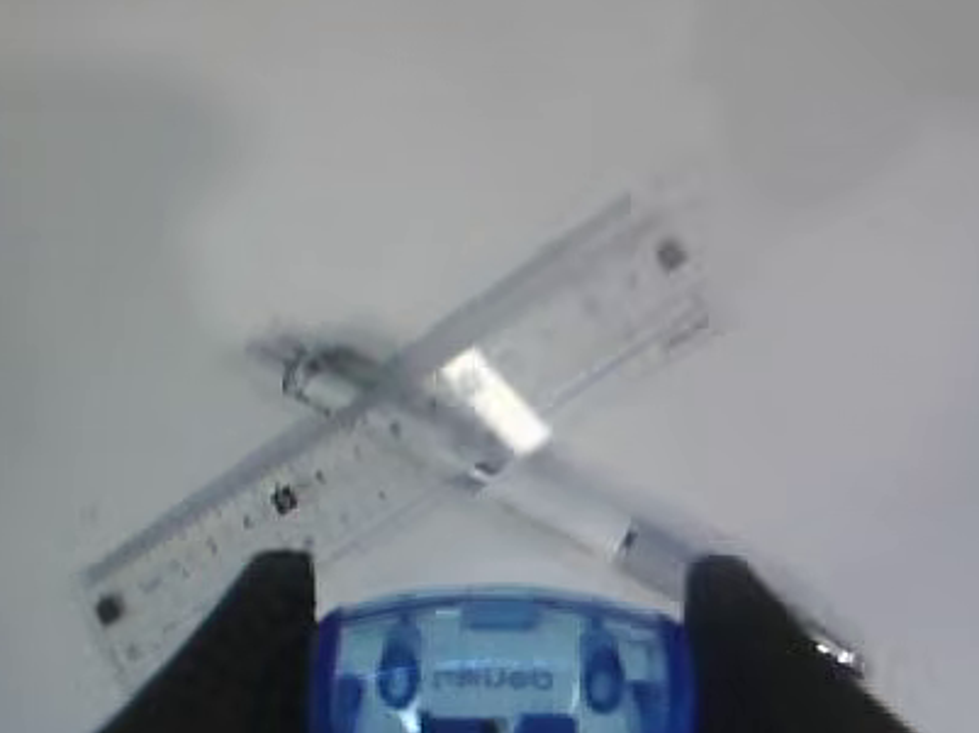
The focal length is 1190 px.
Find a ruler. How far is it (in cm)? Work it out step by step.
Pixel: (607, 305)
Edges: (93, 629), (698, 247)
Apparent span = sqrt((698 - 93)^2 + (629 - 247)^2) = 716 px
Physical span ≈ 16.3 cm
Depth = focal length * physical span / apparent span = 1190 * 16.3 / 716 = 27.1 cm
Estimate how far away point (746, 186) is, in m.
0.262
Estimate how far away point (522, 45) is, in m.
0.274
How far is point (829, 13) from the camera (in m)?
0.263
